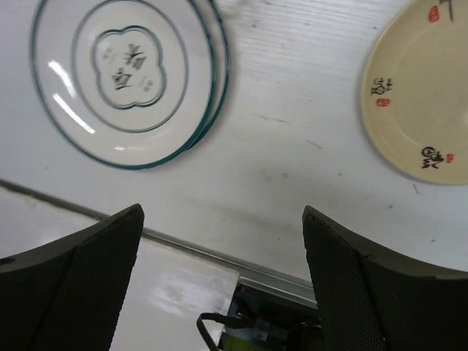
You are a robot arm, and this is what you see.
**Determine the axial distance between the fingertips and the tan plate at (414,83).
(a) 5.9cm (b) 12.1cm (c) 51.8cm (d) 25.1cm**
(b) 12.1cm

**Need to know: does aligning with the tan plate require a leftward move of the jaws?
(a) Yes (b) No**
(b) No

